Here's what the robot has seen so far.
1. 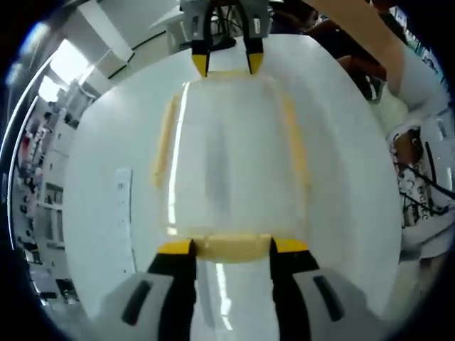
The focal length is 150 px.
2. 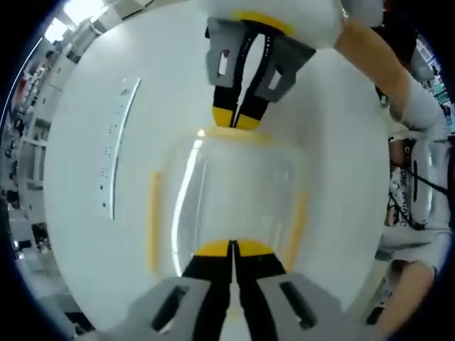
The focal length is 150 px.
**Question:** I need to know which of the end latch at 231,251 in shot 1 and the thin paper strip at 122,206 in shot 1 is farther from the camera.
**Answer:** the thin paper strip

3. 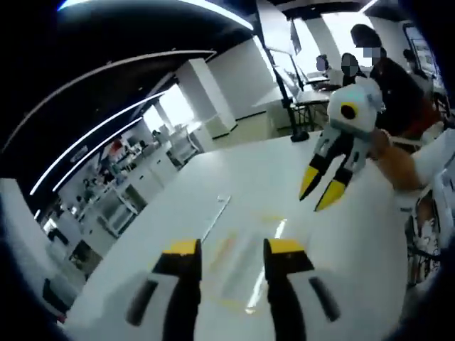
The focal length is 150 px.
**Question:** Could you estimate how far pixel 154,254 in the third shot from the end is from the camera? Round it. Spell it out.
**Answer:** twenty-one centimetres

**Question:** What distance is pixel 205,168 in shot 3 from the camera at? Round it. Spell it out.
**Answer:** eighty-eight centimetres

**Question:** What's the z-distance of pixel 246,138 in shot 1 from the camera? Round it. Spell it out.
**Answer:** twenty centimetres

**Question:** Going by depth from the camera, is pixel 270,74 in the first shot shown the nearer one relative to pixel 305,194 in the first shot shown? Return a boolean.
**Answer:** false

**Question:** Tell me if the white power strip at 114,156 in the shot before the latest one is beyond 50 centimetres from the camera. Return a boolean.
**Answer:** false

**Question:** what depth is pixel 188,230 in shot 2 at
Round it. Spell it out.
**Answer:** nineteen centimetres

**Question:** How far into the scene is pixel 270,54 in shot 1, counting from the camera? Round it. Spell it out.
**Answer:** thirty centimetres

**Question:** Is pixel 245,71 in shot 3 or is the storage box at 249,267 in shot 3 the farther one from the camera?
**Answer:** pixel 245,71 in shot 3

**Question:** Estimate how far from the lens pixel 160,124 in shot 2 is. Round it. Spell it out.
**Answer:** twenty-one centimetres

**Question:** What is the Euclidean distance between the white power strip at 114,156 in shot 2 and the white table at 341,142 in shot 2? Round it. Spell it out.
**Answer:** forty centimetres

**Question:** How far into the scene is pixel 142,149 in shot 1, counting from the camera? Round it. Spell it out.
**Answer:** twenty-eight centimetres

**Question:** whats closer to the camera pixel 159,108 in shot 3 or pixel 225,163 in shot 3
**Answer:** pixel 225,163 in shot 3

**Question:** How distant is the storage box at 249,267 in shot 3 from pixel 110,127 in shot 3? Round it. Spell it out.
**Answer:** six hundred seventeen centimetres

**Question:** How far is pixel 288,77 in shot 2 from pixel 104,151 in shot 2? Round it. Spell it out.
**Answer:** thirty-one centimetres

